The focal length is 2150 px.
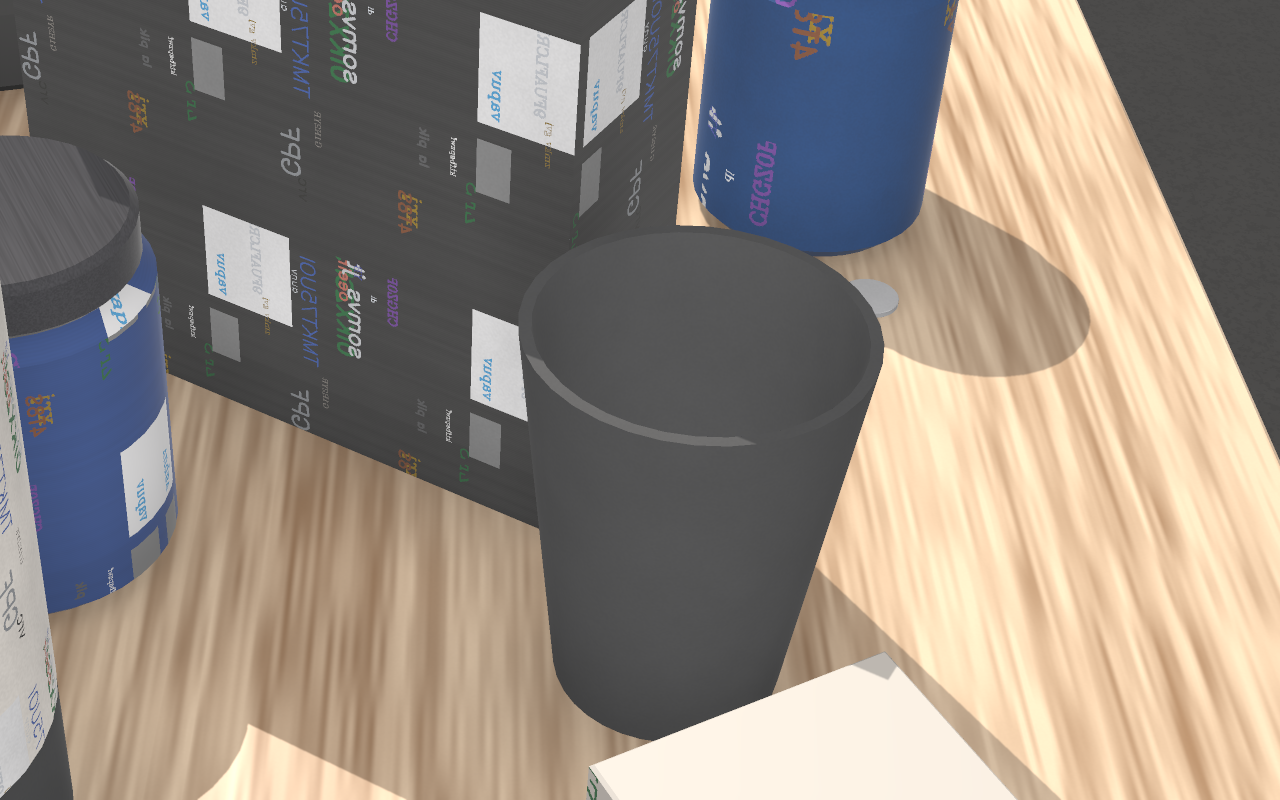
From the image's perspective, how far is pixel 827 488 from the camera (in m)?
0.482

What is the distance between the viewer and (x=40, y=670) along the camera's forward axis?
452 millimetres

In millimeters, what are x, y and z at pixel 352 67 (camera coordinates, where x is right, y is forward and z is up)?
(-70, 525, 81)

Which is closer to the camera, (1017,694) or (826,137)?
(1017,694)

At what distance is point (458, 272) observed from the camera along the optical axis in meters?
0.546

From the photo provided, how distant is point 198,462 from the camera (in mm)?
596

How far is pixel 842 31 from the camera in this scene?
0.638 meters

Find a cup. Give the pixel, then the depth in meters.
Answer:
(680, 515), 0.467 meters

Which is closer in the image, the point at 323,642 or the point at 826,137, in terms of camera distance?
the point at 323,642

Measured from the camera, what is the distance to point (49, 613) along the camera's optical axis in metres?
0.542

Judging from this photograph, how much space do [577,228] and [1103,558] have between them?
17.9 centimetres

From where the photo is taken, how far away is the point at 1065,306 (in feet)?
2.243

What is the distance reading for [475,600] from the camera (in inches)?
22.08

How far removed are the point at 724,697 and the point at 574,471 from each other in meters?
0.080

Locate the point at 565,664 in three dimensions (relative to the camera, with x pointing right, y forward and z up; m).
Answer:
(-0.018, 0.528, -0.065)

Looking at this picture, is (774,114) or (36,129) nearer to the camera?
(36,129)

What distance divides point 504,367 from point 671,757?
0.155 m

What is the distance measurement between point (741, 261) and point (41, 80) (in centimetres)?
20.6
